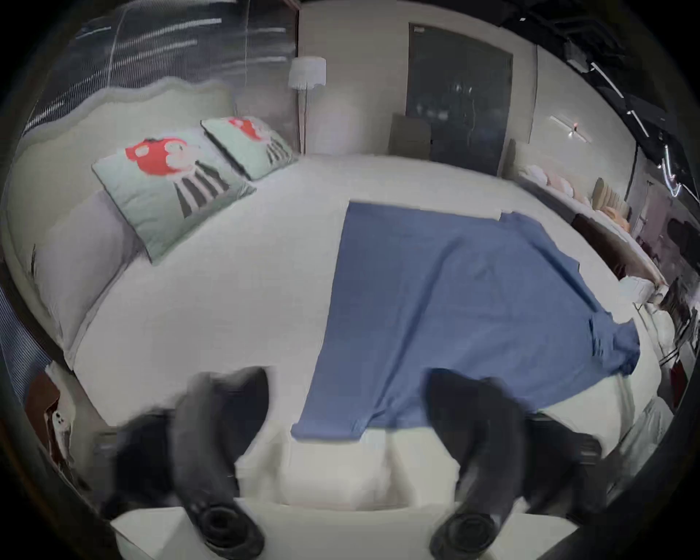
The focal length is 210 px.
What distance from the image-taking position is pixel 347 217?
43.8cm

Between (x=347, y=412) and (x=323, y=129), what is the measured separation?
9.392ft

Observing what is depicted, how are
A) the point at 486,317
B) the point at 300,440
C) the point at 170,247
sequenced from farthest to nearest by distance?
the point at 170,247, the point at 486,317, the point at 300,440

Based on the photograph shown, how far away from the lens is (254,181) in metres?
0.71

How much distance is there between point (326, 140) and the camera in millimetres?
2262

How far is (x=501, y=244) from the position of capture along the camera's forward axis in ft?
1.24

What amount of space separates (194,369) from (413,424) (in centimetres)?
24.4

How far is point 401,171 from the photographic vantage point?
82.9 cm

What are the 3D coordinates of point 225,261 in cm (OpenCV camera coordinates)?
(-22.6, -3.2, 32.9)

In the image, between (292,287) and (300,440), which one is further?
(292,287)

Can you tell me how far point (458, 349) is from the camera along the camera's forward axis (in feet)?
0.69

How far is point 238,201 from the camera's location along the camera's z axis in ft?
1.79

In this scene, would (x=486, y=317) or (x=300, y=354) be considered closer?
(x=300, y=354)

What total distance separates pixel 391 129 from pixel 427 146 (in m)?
0.36

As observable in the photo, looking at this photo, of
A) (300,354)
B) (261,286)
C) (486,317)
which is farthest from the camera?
(261,286)

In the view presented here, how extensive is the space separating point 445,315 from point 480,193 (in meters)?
0.72

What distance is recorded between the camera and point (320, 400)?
0.571 feet

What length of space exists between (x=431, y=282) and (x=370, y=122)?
2.66 m

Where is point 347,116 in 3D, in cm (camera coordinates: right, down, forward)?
(-3.7, -202.1, 205.1)

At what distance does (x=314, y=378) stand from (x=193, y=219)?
0.47 metres

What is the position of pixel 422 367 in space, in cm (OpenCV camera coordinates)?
(7.6, 9.2, 19.7)

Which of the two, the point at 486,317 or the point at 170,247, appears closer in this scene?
the point at 486,317

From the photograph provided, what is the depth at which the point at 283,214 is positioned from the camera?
46.0 centimetres
